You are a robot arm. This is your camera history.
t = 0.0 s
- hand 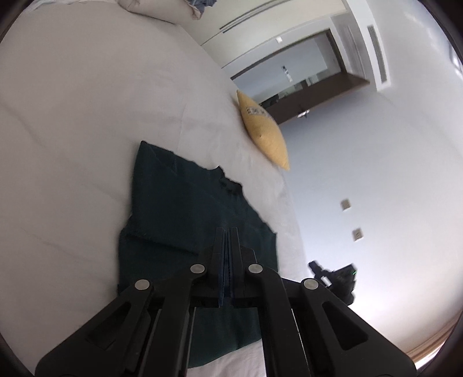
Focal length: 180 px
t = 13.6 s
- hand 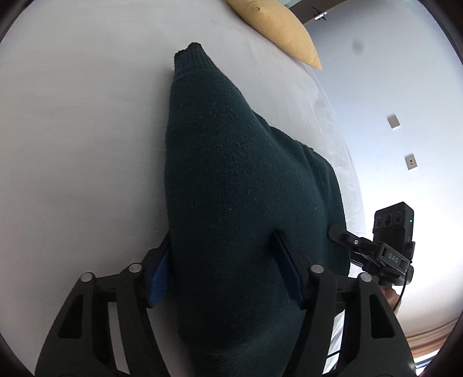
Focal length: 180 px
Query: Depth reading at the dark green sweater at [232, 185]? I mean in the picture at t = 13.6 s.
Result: It's 10.0 cm away.
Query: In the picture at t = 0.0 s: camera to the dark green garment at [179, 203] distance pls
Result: Estimated at 29.4 cm.
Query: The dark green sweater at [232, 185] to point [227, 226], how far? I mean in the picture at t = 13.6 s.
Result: 2.2 cm
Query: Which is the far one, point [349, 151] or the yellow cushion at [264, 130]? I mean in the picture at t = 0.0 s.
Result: It's point [349, 151].
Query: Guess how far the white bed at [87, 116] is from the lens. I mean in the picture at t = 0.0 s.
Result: Estimated at 20.6 cm.
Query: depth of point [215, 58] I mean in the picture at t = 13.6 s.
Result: About 22.4 cm.
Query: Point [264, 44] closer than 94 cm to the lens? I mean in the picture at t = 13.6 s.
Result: yes
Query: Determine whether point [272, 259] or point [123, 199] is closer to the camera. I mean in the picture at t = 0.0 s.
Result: Point [123, 199] is closer to the camera.
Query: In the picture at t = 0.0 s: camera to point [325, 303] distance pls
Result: Somewhere near 5.4 cm.
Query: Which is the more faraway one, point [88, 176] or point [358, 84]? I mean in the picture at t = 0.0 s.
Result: Point [358, 84] is further away.
